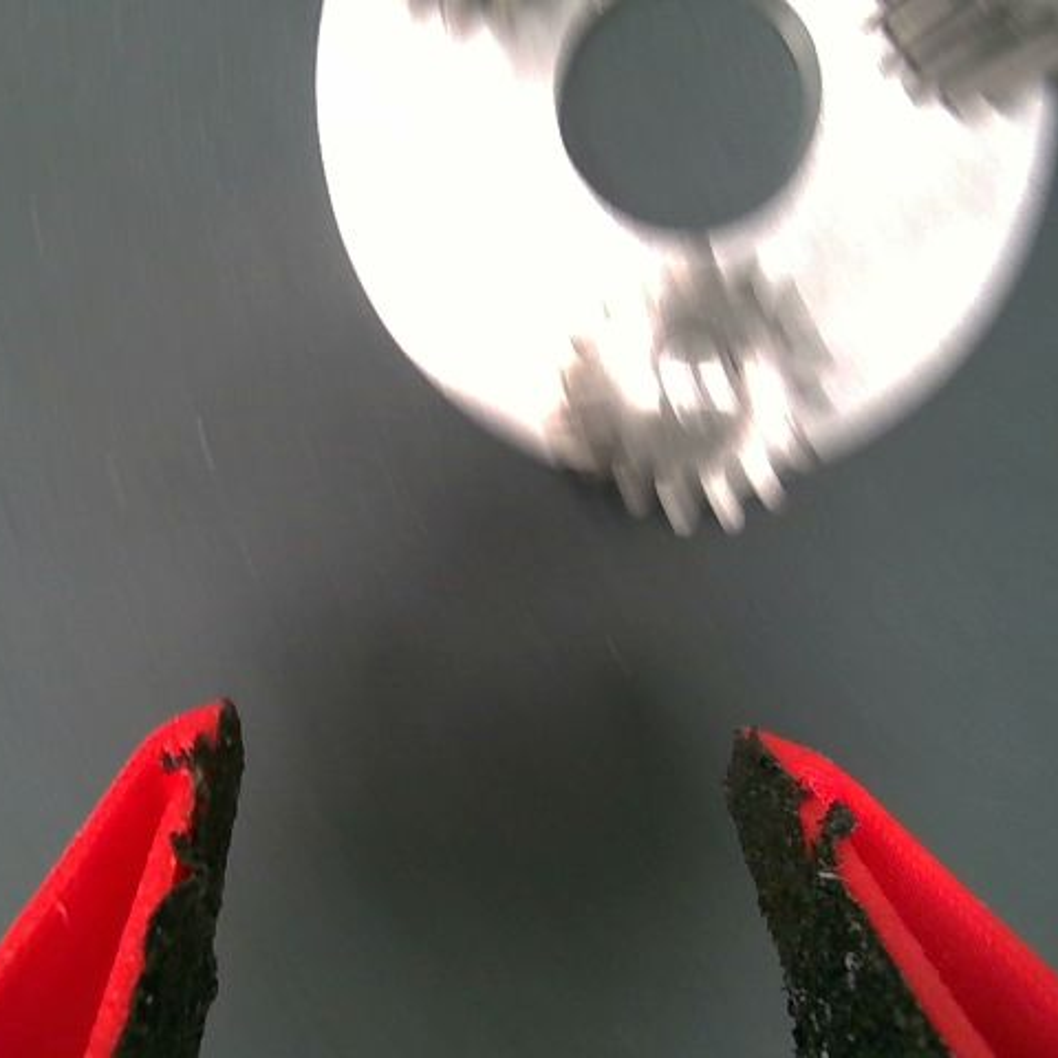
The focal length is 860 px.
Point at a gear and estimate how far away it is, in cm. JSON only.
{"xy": [684, 417], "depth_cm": 16.0}
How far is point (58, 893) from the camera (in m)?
0.067
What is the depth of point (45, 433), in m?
0.156
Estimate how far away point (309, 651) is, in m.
0.165
